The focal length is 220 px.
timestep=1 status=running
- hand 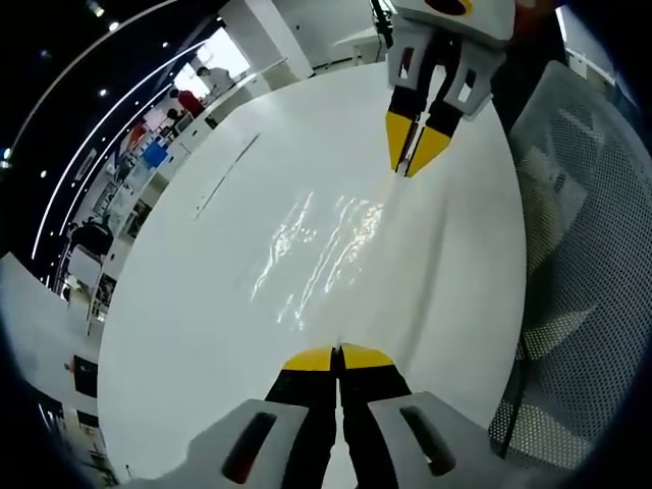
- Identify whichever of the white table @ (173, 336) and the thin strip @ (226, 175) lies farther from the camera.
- the thin strip
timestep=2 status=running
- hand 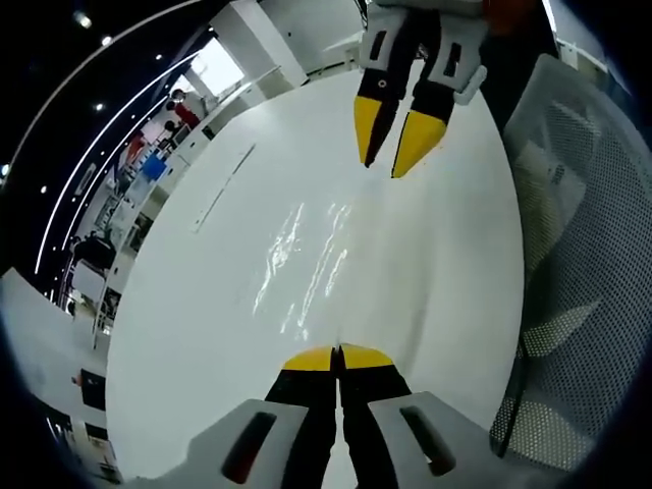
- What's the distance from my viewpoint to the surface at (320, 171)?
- about 0.338 m
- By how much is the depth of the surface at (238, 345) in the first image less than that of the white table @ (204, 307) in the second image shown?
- 0.075 m
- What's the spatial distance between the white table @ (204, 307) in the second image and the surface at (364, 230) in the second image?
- about 0.280 m
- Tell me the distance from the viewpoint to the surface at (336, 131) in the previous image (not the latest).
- about 0.375 m
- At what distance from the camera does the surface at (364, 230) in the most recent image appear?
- about 0.246 m
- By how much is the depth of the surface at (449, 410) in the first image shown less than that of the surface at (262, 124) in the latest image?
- 0.591 m
